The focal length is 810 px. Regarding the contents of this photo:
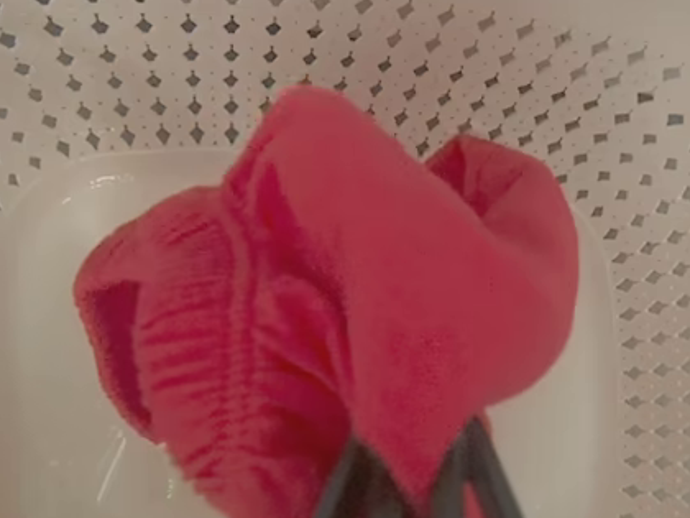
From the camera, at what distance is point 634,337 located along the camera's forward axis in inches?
9.68

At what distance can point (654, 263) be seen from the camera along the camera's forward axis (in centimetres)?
23.8

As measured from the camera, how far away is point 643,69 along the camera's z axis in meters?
0.223

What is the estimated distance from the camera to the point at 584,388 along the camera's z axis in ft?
0.873

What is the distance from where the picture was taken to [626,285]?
25.0 centimetres

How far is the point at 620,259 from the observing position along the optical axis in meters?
0.253

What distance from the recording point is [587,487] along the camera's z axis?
0.826ft

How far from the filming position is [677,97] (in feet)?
0.720

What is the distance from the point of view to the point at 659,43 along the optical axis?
8.47 inches
